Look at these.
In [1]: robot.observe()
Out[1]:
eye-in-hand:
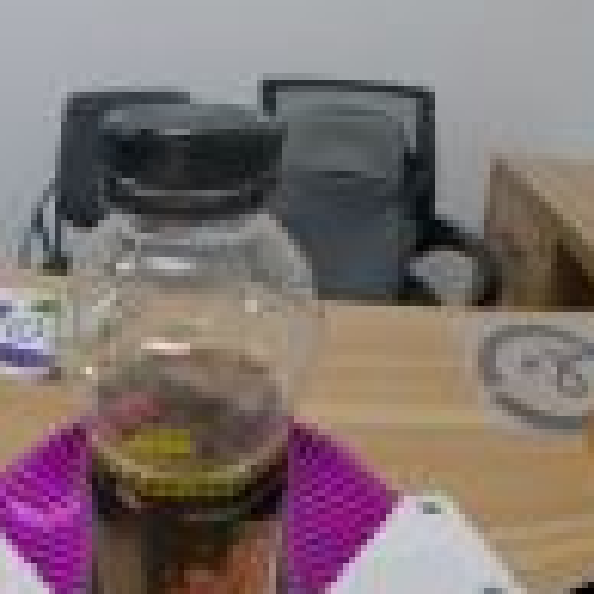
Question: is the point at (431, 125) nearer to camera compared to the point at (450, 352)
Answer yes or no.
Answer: no

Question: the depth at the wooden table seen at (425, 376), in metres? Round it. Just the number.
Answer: 0.47

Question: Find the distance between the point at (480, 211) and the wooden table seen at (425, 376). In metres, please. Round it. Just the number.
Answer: 1.30

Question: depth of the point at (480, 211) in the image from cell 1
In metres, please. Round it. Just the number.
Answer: 1.63

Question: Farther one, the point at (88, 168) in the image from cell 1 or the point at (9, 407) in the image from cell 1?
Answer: point at (88, 168) in the image from cell 1

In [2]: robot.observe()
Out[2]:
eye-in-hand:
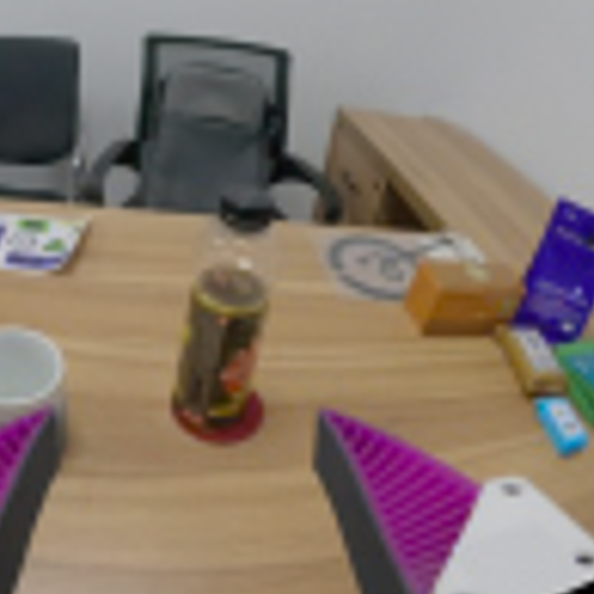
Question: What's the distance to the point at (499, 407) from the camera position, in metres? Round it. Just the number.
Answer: 0.61

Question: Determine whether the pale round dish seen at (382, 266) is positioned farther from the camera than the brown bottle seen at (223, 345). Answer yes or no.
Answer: yes

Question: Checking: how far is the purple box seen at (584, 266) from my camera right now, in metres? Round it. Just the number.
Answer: 0.69

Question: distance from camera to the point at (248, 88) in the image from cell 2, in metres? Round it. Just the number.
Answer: 1.29

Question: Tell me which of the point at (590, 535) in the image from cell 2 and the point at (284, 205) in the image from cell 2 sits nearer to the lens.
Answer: point at (590, 535) in the image from cell 2

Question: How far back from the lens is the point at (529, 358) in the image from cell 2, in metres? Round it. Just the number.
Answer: 0.64

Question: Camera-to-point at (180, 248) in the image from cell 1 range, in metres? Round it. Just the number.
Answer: 0.09

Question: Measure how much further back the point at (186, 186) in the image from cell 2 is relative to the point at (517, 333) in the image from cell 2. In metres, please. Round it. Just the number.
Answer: 0.62

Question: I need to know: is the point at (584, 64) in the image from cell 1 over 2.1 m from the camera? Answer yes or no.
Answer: no

